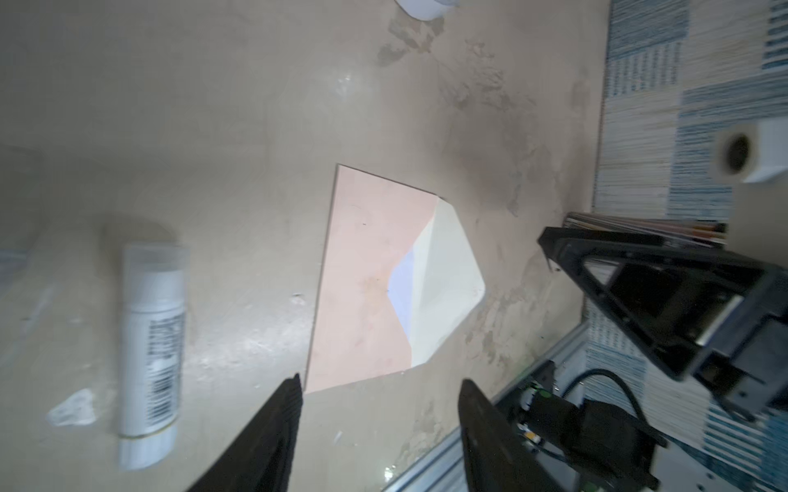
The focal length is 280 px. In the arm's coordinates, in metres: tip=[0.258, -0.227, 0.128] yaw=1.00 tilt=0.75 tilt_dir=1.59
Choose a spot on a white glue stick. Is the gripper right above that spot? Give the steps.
White glue stick: at (154, 262)
Spot straight below the gripper: (269, 307)
Gap right in the image: about -0.058 m
Gap up in the image: about 0.035 m
Image right, in the arm's axes = (cos(yaw), sin(yaw)) = (cos(1.00), sin(1.00)) = (0.540, 0.841)
Image up, in the arm's axes = (-sin(yaw), cos(yaw)) = (-0.841, 0.540)
Move = gap right * image right + gap up * image up = -0.058 * (0.540, 0.841) + 0.035 * (-0.841, 0.540) = (-0.061, -0.030) m
Goal = tip + move = (0.258, -0.227) + (-0.061, -0.030) = (0.197, -0.257) m
Length of the move = sqrt((-0.061)^2 + (-0.030)^2) = 0.068 m
Lined up (within 0.02 m)? 0.068 >= 0.02, so no
